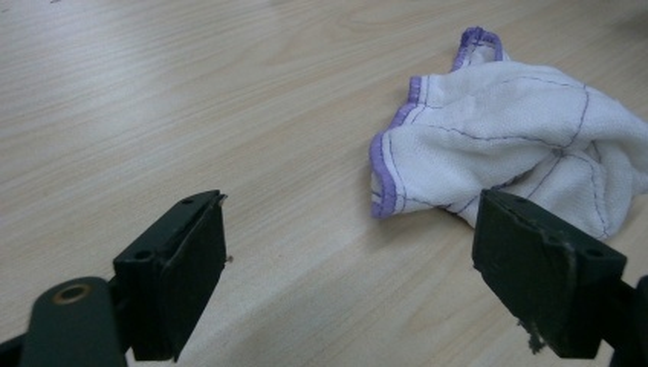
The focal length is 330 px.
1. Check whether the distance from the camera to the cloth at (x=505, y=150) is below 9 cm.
nope
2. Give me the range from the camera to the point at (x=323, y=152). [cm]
It's roughly 18.1 cm from the lens.
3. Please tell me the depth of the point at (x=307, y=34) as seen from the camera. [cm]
I'd say 24.6 cm.
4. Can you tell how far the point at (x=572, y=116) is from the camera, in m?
0.130 m from the camera.
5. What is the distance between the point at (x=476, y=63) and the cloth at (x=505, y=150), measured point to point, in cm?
It's about 11.2 cm.
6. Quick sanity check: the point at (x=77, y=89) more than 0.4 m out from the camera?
nope
